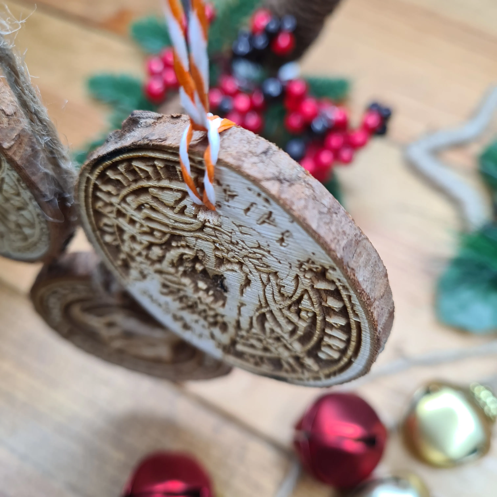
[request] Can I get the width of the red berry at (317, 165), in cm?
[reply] roughly 1.0 cm
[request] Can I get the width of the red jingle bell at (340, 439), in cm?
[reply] roughly 2.7 cm
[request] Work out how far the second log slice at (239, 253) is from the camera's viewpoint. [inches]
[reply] roughly 6.1 in
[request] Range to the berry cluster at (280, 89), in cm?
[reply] roughly 25.2 cm
